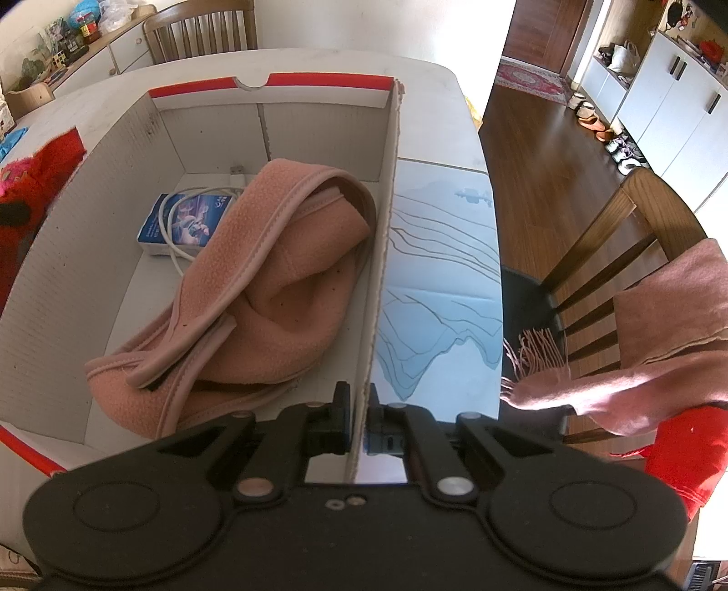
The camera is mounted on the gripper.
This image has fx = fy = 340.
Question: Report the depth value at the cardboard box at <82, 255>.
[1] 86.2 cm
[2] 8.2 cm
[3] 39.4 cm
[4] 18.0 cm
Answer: 4

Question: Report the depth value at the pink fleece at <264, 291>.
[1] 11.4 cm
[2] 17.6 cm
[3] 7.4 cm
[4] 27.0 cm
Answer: 2

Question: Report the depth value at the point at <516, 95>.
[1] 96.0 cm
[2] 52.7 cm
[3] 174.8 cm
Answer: 3

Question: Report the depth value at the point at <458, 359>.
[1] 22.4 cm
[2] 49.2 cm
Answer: 1

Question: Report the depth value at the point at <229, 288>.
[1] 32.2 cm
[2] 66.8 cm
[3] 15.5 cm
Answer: 3

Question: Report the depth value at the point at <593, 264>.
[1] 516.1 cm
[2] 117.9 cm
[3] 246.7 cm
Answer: 2

